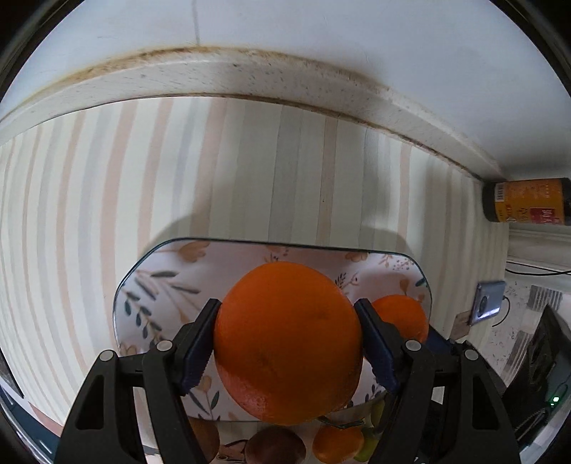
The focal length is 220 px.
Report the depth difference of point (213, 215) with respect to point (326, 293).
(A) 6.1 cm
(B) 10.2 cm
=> (A)
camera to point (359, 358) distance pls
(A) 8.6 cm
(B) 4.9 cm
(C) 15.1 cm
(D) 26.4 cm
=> (A)
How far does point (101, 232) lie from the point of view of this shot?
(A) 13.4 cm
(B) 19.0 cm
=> (A)
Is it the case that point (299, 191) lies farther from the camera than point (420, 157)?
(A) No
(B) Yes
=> (A)
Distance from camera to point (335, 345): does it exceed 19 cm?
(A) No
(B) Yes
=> (A)
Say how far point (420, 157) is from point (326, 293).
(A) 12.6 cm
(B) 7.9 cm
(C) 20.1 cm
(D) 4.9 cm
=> (C)
